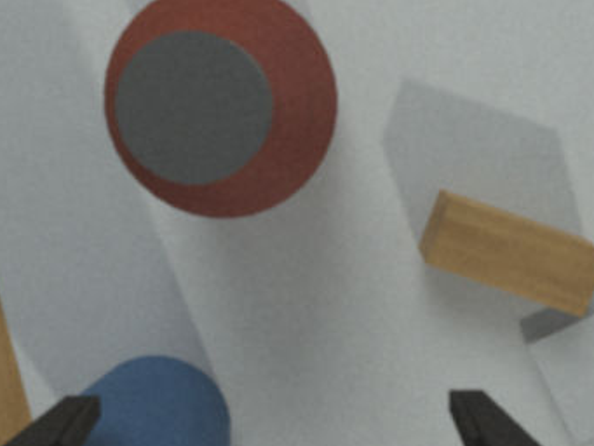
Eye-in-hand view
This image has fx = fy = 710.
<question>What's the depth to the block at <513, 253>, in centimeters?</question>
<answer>24.0 centimeters</answer>
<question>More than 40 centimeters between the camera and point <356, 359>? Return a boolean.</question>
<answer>False</answer>
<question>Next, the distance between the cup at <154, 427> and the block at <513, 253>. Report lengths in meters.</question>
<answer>0.129 meters</answer>
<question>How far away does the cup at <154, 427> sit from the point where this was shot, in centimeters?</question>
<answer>20.9 centimeters</answer>
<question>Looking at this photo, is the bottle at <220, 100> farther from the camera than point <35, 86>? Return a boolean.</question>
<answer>False</answer>
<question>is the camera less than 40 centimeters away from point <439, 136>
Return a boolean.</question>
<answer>True</answer>
